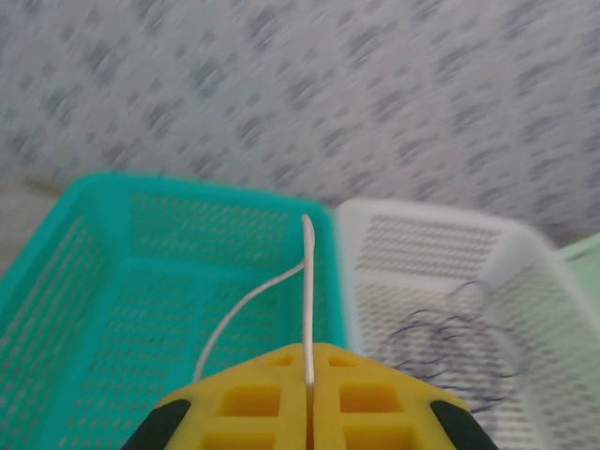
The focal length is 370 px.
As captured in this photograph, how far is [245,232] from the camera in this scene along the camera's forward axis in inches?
16.11

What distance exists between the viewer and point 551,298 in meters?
0.403

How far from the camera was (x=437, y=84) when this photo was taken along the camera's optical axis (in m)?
0.467

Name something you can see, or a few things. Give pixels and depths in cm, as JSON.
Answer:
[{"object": "teal basket", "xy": [84, 281], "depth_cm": 35.2}]

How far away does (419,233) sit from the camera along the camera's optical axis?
17.33 inches

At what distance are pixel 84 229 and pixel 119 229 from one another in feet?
0.145

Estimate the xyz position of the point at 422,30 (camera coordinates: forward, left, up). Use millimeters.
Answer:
(417, -135, 223)

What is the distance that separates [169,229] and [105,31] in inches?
8.73

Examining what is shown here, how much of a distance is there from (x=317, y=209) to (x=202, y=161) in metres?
0.212

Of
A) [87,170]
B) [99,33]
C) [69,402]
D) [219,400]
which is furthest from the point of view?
[87,170]

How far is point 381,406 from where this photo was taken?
0.231ft

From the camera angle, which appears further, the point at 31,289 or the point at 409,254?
the point at 409,254

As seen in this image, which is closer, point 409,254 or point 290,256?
point 290,256

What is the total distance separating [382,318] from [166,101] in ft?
1.212

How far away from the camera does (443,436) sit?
2.10 inches

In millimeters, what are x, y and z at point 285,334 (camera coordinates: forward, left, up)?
(396, 21, -117)

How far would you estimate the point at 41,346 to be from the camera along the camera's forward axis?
0.294 m

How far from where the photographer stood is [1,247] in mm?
424
